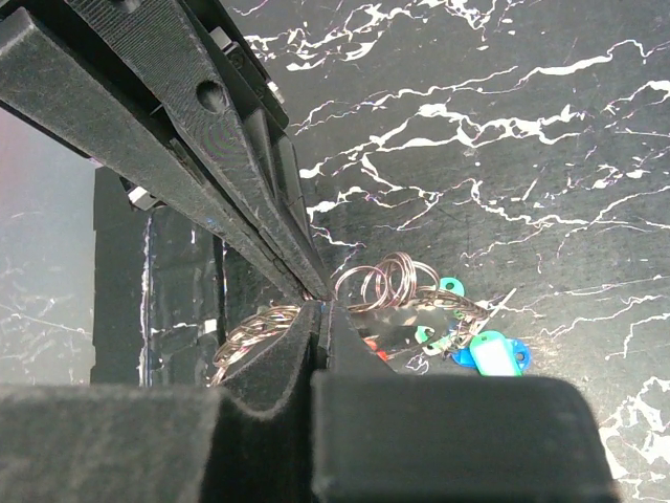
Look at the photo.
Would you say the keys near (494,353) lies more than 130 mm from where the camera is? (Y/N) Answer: Y.
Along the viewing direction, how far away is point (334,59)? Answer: Its depth is about 391 mm.
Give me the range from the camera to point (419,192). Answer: Looks like 334 mm.
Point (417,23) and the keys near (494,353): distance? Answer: They're about 276 mm apart.
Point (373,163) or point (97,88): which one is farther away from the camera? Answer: Point (373,163) is further away.
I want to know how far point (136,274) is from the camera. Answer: 393 mm.
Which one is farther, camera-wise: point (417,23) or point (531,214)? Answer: The farther one is point (417,23).
